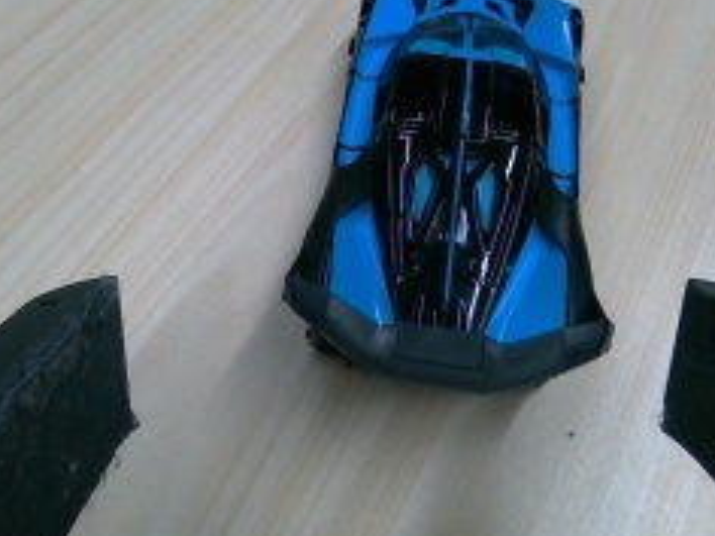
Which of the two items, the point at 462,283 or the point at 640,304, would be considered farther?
the point at 640,304

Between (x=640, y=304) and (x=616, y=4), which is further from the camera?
(x=616, y=4)

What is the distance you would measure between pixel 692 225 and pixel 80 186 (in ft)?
0.58

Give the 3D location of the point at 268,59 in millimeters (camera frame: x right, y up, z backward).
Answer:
(-30, 71, -221)

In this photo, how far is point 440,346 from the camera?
13.5cm

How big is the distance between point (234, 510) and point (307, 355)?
0.04m

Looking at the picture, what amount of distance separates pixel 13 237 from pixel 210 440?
0.09 m

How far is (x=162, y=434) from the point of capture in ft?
0.52

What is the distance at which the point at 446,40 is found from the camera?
18.3 centimetres

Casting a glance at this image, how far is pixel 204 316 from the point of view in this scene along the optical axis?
6.82 inches

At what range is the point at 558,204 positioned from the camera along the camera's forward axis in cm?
15.7

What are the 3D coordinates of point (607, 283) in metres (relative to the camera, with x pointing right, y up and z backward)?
(0.067, -0.004, -0.179)

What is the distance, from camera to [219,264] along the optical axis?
0.593ft

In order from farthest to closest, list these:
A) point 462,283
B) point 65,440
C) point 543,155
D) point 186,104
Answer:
point 186,104
point 543,155
point 462,283
point 65,440

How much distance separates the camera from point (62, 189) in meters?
0.19

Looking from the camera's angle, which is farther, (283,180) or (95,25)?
(95,25)

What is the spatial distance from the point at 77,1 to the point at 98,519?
18.3 cm

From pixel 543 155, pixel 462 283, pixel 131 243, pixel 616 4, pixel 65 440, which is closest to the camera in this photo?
pixel 65 440

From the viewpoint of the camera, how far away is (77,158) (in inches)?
7.87

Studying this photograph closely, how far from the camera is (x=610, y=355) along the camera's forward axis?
0.551 ft

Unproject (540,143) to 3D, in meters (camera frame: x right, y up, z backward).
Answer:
(0.046, 0.031, -0.166)

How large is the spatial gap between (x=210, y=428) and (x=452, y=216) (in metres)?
0.08

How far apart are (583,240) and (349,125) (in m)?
0.07
